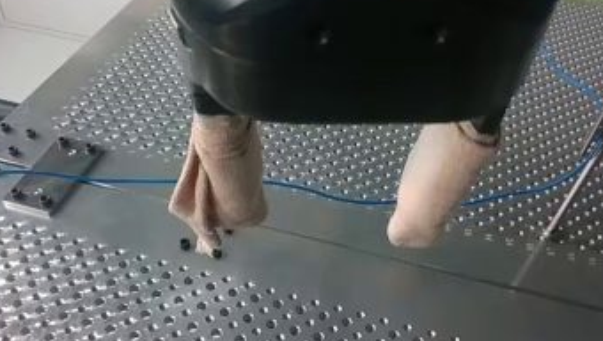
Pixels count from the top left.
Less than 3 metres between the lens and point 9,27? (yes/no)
yes

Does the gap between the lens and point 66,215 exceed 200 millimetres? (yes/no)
yes

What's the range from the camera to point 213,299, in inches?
17.9 inches

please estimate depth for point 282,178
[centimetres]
56.9 centimetres

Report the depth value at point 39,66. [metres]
1.786 metres

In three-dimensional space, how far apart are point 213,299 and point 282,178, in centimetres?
16.1 centimetres

